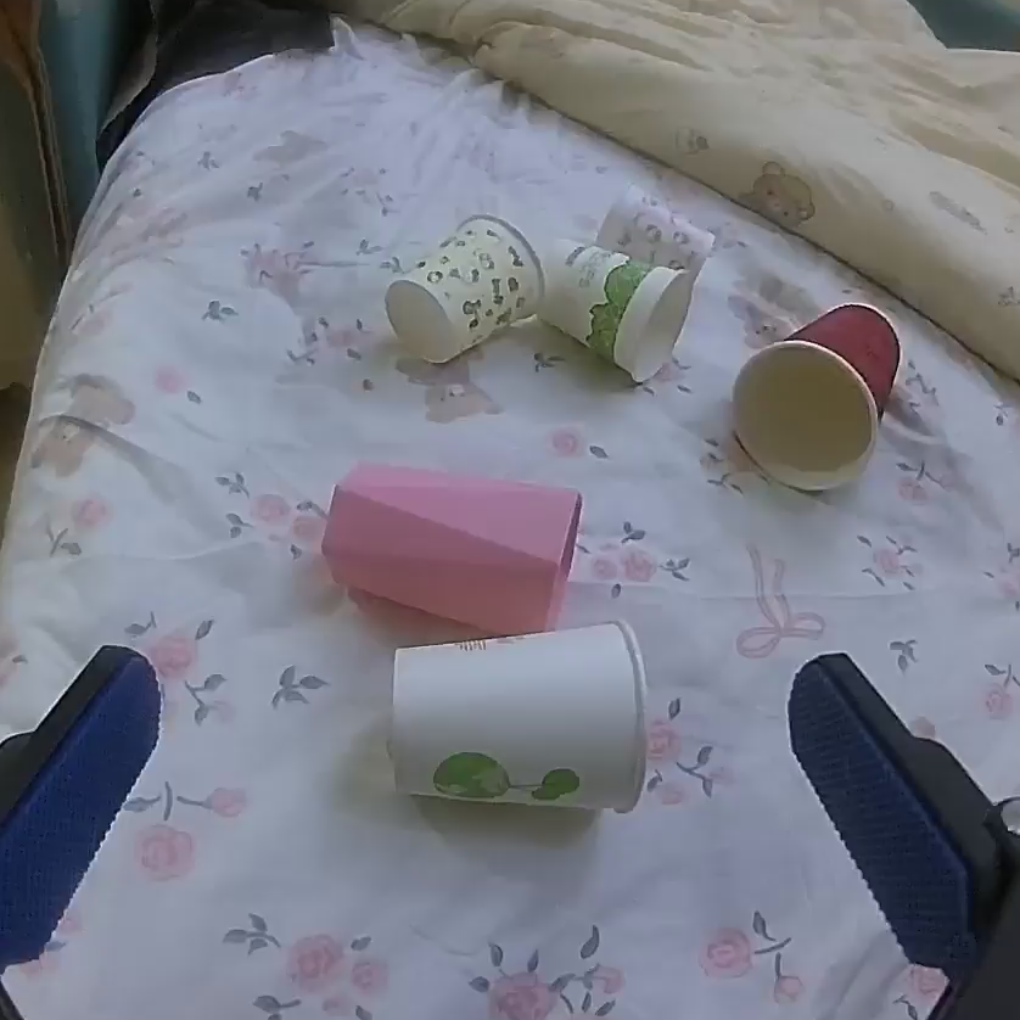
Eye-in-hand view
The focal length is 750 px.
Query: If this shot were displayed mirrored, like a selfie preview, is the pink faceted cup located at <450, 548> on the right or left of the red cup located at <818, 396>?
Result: right
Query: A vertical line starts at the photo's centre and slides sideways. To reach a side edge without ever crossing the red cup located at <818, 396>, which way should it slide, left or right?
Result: left
